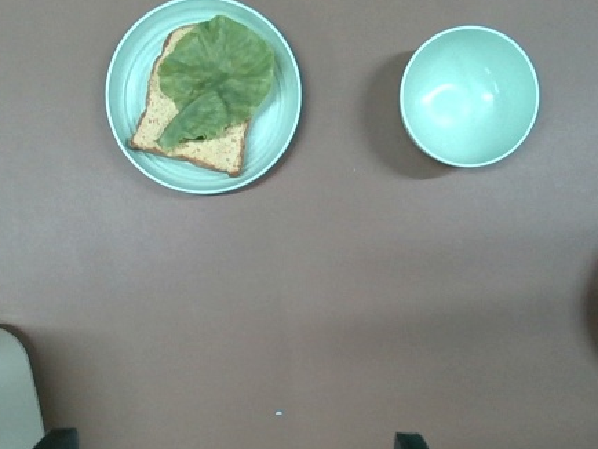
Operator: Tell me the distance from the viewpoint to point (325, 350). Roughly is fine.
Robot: 23 inches
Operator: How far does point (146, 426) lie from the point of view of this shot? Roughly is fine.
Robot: 22 inches
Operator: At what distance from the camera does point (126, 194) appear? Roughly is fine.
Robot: 22 inches
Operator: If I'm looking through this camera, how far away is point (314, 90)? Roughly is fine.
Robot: 23 inches
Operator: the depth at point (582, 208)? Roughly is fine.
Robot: 23 inches
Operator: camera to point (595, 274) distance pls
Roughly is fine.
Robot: 23 inches
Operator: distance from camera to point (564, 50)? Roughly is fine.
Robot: 23 inches
